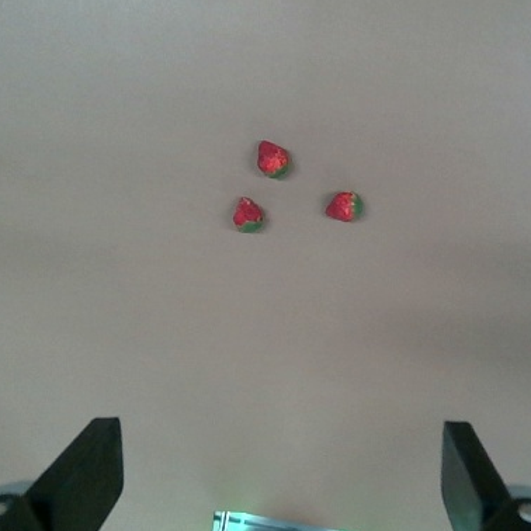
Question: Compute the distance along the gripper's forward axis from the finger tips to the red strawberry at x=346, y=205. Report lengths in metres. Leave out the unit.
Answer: 0.423

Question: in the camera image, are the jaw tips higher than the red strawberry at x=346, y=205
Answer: no

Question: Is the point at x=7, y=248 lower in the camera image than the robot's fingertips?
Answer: no

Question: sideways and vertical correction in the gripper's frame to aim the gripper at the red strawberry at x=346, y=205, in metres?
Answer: right: 0.039, up: 0.043

